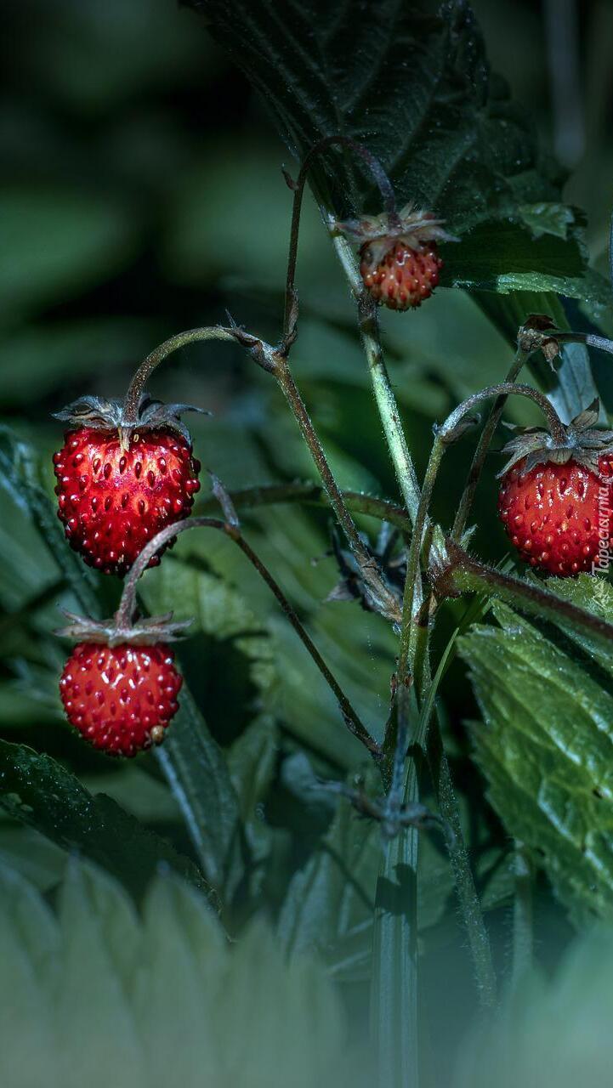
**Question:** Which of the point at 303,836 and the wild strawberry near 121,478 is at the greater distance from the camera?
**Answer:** the point at 303,836

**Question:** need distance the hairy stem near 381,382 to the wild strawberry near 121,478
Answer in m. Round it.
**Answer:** 0.02 m

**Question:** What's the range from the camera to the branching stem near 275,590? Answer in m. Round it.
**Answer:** 0.13 m

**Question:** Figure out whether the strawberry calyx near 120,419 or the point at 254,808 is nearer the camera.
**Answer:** the strawberry calyx near 120,419

